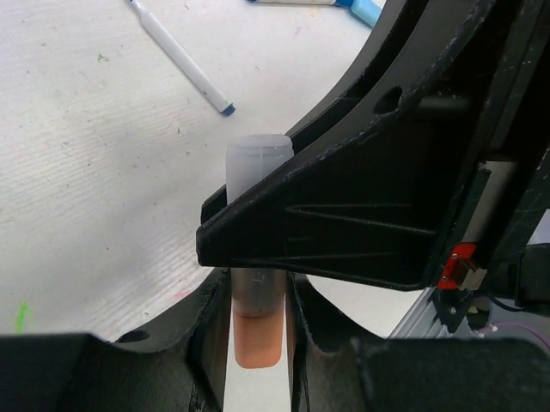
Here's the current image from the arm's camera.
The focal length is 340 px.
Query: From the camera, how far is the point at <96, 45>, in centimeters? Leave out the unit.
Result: 22.8
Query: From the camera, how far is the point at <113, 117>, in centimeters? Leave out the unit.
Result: 23.2
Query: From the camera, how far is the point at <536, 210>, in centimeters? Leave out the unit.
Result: 9.2
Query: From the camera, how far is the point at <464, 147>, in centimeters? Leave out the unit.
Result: 8.9
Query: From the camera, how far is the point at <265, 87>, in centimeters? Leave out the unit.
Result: 31.2
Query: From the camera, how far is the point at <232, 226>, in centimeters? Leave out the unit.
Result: 11.0
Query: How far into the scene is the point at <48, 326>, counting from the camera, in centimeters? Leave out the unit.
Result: 20.3
